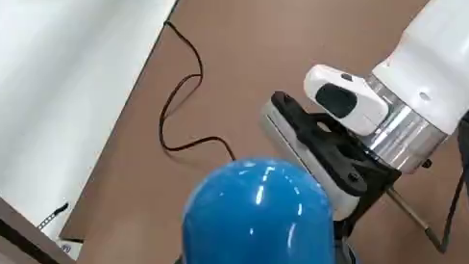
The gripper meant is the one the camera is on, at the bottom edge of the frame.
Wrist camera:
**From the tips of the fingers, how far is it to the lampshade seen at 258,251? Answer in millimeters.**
Approximately 42 millimeters.

